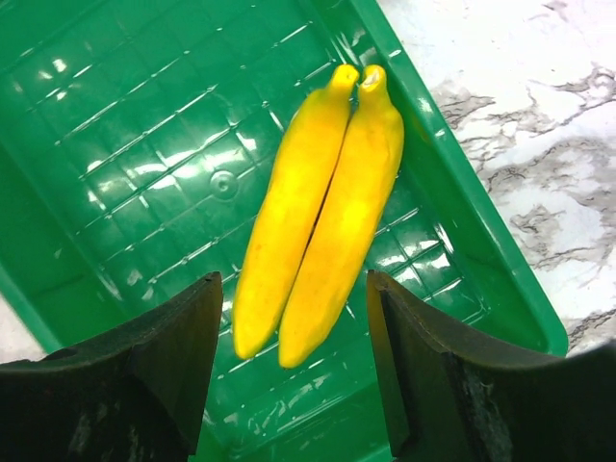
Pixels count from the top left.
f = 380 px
The distance from the camera to the surface at (195, 166) comes out to 245 mm.
The distance separating the surface at (372, 309) and the surface at (449, 173) is roughly 85 mm.
The image puts the surface at (466, 116) at a depth of 240 mm.
Between the surface at (26, 313) and the surface at (445, 22), the lens is nearest to the surface at (26, 313).
The surface at (346, 138) is at a depth of 200 mm.
The surface at (372, 309) is at a depth of 144 mm.
